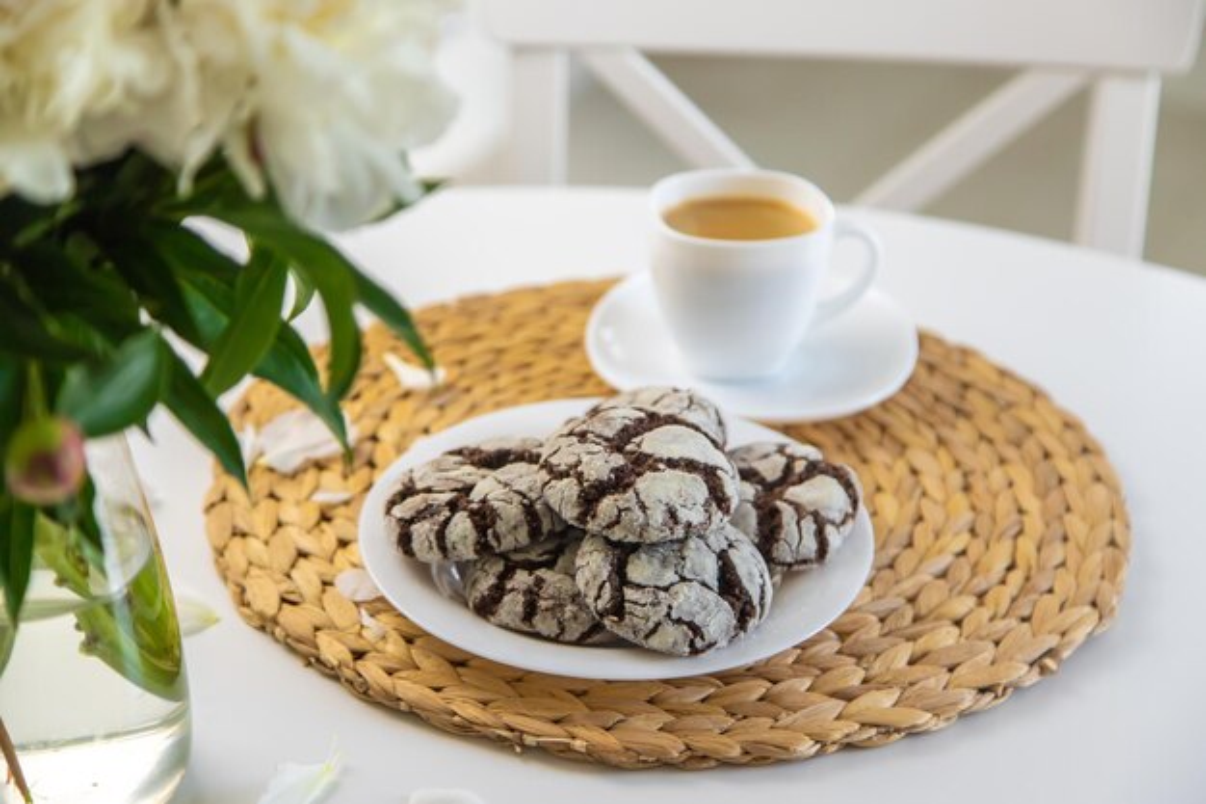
How far would I have to move to get from the white coffee cup seen at (x=748, y=276) to the white ceramic plate seen at (x=600, y=662) in a straight line (centimetres)? Tell me briefly.
Answer: About 26.6 cm.
Can you tell me which is farther away, the woven straw placemat seen at (x=854, y=683) or the white coffee cup seen at (x=748, y=276)? Tell me briefly.
Answer: The more distant is the white coffee cup.
Between the spot at pixel (x=203, y=12) and the stack of cookies seen at (x=629, y=523), which is further from where the shot was taken? Tell me briefly.
Answer: The stack of cookies seen at (x=629, y=523), by depth.
